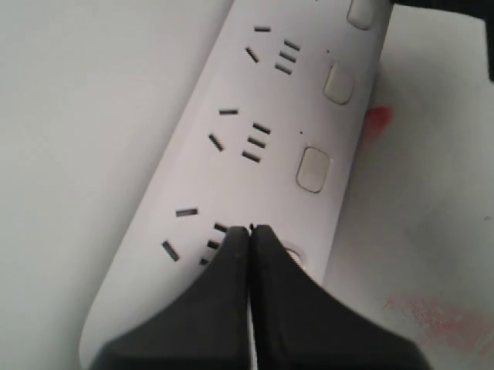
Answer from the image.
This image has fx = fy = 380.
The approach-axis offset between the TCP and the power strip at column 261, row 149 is 0.050 m.
